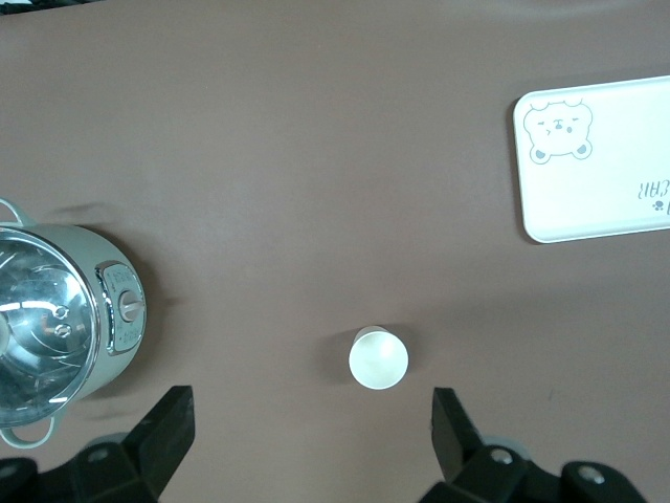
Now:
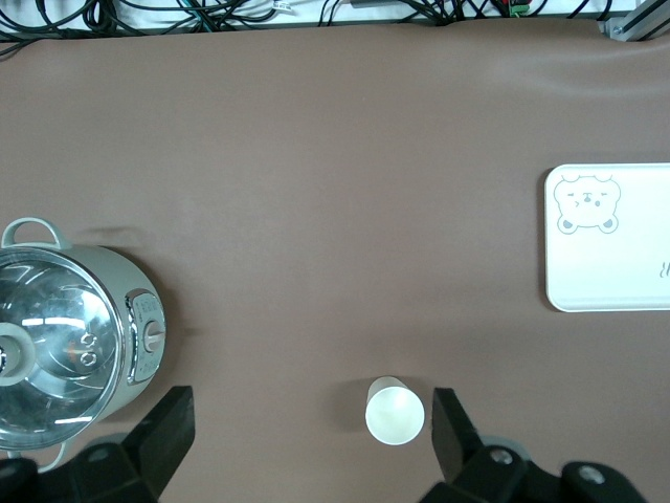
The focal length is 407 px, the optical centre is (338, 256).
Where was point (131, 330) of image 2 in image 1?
[105, 304]
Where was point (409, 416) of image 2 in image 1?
[395, 362]
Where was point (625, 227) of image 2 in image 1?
[600, 152]
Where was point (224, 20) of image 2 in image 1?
out of view
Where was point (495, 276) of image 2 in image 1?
[471, 214]
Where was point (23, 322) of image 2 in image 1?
[1, 307]
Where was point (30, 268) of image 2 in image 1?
[2, 254]
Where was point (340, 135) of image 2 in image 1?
[299, 87]
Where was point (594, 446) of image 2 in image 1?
[584, 375]
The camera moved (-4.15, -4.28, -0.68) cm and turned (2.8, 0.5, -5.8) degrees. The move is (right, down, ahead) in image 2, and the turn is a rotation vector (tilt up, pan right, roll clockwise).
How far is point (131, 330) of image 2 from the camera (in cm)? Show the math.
In image 1: (105, 304)
Lens distortion: small
Corrected for the turn = (105, 304) rotated by (-2.8, -0.5, 5.8) degrees = (94, 300)
Shift in x = 94 - 131 = -37 px
Pixels from centre = 94 - 338 = -244 px
Depth = (focal length × move right - pixels from centre × move ahead) / shift = (407 × (-4.15) - (-244) × (-0.68)) / (-37) = (-1689.05 - 165.92) / (-37) = -1854.97 / (-37) = 50.1 cm
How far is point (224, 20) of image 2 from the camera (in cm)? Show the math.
In image 1: out of view, so can't triangulate
Depth ≈ 62.0 cm
